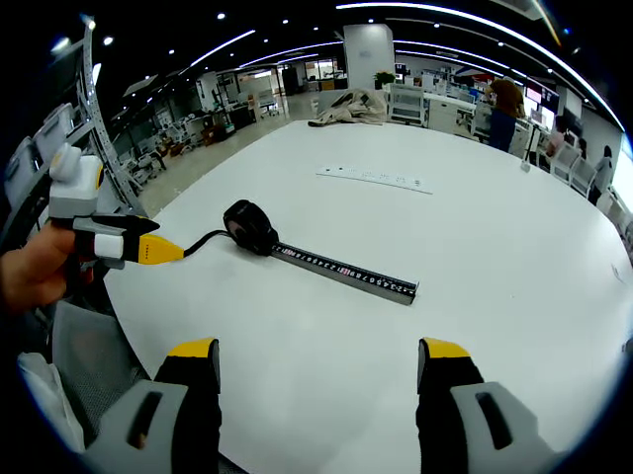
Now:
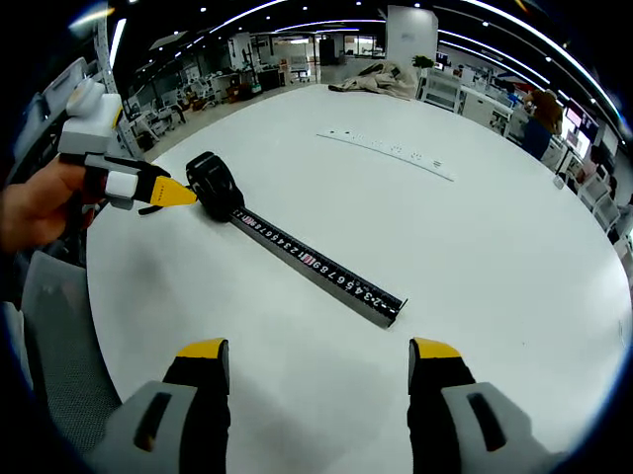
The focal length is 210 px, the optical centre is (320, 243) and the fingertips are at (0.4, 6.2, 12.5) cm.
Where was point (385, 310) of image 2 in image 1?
[406, 292]
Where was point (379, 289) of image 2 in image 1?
[399, 280]
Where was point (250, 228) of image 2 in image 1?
[292, 257]
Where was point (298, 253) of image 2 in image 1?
[336, 268]
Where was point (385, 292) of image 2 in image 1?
[403, 281]
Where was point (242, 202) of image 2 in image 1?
[277, 239]
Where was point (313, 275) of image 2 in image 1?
[351, 281]
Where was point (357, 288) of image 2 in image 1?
[384, 283]
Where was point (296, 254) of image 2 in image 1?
[335, 269]
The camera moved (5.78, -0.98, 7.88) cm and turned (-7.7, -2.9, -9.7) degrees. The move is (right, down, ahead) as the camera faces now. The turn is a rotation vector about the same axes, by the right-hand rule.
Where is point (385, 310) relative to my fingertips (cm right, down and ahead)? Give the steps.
Same point in image 1: (406, 292)
Lens distortion: too large to triangulate
Estimated depth ~ 17.2 cm
Right of the camera ~ 5.7 cm
Down from the camera ~ 5.8 cm
Offset = (right, down, depth) - fingertips = (5.7, 5.8, 17.2) - (0.4, 6.2, 12.5) = (5.3, -0.4, 4.7) cm
Would the fingertips close on that exact spot? no
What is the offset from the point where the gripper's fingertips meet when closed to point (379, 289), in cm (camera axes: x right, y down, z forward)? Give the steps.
Same point in image 1: (399, 280)
Lens distortion: too large to triangulate
Estimated depth ~ 18.4 cm
Right of the camera ~ 5.4 cm
Down from the camera ~ 4.2 cm
Offset = (right, down, depth) - fingertips = (5.4, 4.2, 18.4) - (0.4, 6.2, 12.5) = (5.0, -2.0, 5.9) cm
Would the fingertips close on that exact spot? no
